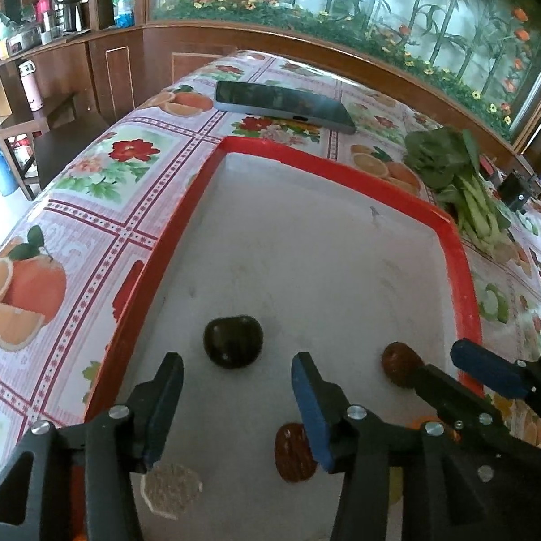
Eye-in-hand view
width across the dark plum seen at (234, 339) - 28mm
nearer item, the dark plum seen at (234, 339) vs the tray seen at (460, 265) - the dark plum
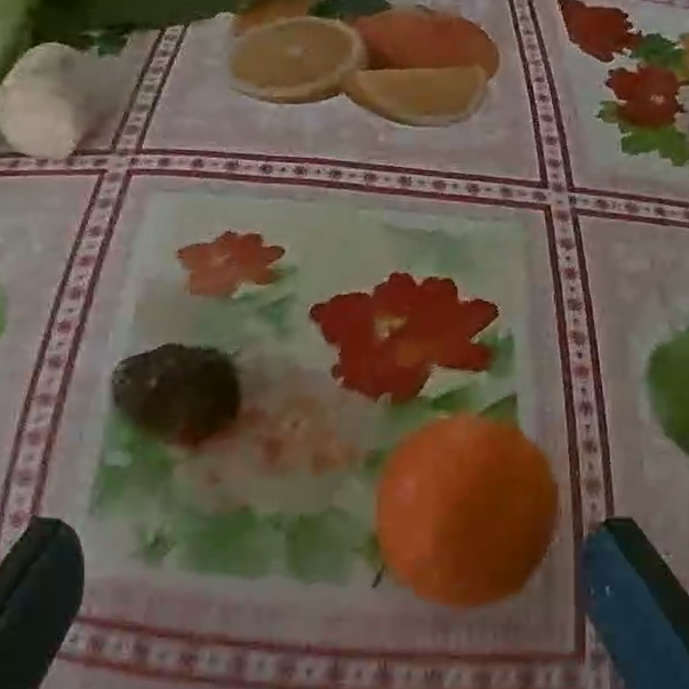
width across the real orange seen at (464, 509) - 33mm
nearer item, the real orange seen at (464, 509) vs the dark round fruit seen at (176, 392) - the real orange
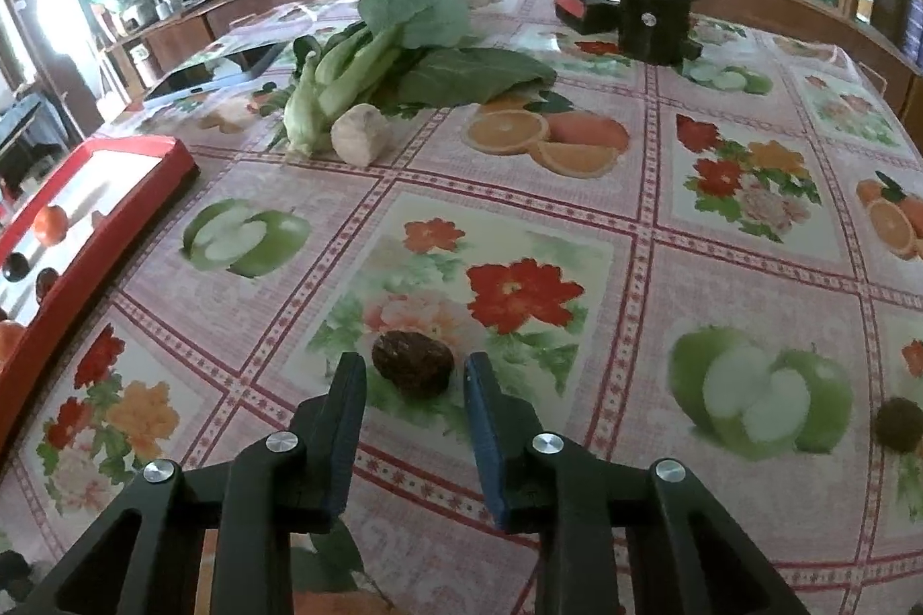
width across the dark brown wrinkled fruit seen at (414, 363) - 26mm
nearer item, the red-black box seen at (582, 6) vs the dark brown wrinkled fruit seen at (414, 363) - the dark brown wrinkled fruit
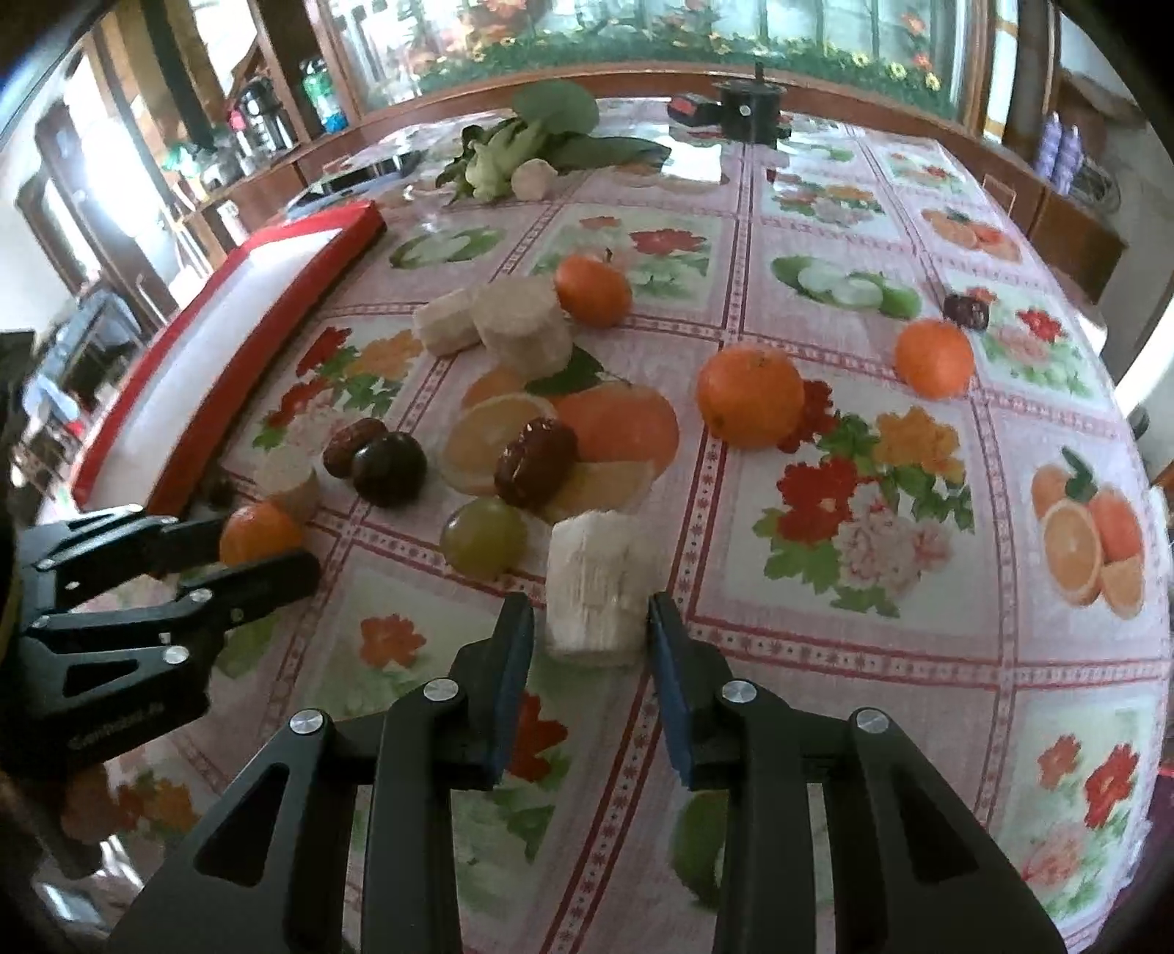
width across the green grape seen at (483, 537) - 25mm
